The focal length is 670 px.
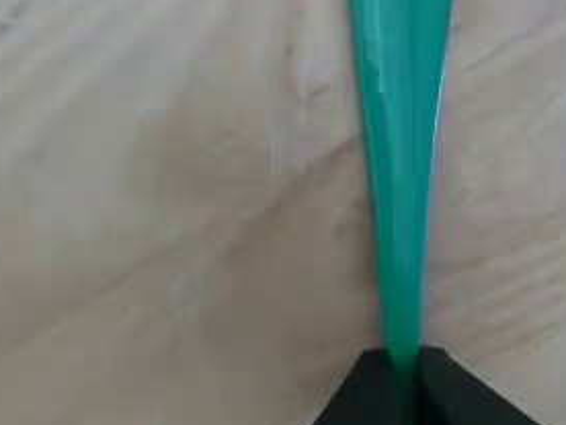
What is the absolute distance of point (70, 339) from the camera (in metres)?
0.100

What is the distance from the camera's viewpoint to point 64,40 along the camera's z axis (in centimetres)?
9.6

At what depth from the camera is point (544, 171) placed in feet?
0.317

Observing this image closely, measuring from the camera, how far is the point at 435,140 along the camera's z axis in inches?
3.75

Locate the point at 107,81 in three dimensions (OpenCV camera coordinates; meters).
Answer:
(-0.024, -0.018, 0.097)

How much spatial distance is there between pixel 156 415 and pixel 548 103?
2.94 inches

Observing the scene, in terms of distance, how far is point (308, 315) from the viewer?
3.90 inches

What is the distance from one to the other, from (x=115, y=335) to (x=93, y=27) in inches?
1.73

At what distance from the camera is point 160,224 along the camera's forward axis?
0.323 feet

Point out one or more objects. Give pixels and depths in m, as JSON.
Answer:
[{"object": "green handle", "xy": [405, 105], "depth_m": 0.094}, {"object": "green handled utensil", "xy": [405, 350], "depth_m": 0.098}]

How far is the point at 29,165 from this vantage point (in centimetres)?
9.8

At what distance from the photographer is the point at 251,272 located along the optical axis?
0.099 metres

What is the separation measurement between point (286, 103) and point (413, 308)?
0.115ft

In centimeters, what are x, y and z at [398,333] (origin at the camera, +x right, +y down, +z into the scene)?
(1.7, 1.8, 9.7)

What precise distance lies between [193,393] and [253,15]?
56 mm
